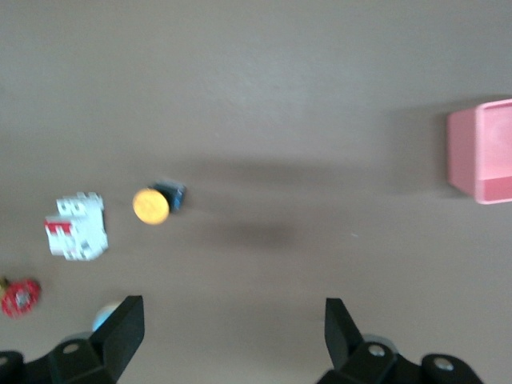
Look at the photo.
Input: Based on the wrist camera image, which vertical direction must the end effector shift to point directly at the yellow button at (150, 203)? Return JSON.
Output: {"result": "up"}
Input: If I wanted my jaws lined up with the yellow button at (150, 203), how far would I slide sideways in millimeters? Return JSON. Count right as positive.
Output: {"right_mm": -109}
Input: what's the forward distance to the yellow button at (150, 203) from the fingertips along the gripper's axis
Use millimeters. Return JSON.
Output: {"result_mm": 189}
